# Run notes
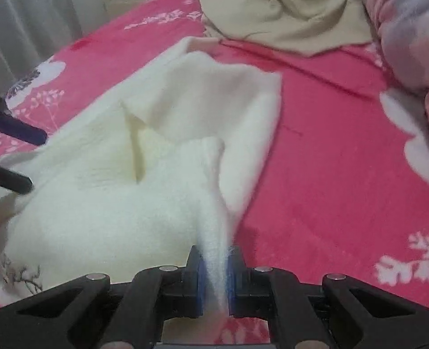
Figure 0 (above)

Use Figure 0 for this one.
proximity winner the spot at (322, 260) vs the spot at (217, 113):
spot at (322, 260)
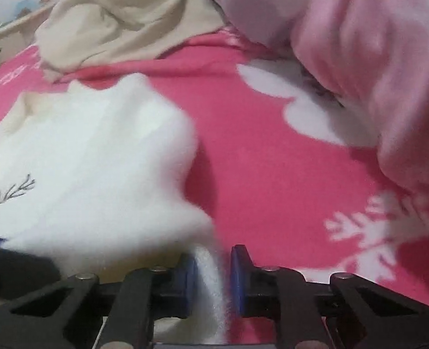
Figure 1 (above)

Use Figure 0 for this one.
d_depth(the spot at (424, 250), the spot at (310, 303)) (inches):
7.0
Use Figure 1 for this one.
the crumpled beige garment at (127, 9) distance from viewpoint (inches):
19.5
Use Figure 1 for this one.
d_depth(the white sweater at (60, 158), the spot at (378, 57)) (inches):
5.4
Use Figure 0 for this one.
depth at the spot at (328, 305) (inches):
3.1
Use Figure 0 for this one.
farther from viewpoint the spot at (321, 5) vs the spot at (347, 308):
spot at (321, 5)
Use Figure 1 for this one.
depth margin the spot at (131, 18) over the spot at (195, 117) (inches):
8.1
